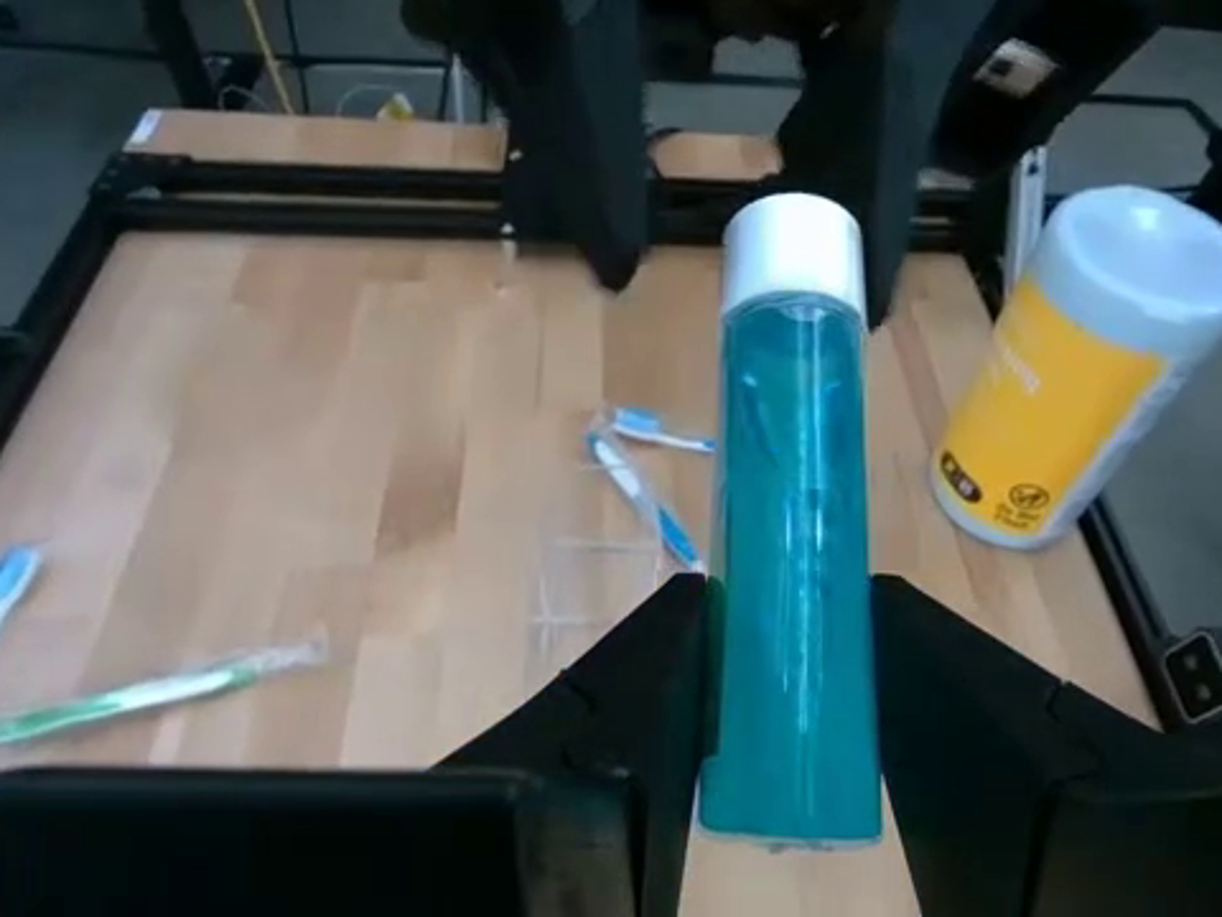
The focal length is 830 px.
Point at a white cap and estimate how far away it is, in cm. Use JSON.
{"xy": [790, 233], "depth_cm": 12.1}
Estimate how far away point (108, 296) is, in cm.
61.2
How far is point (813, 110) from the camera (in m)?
0.171
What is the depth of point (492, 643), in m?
0.478
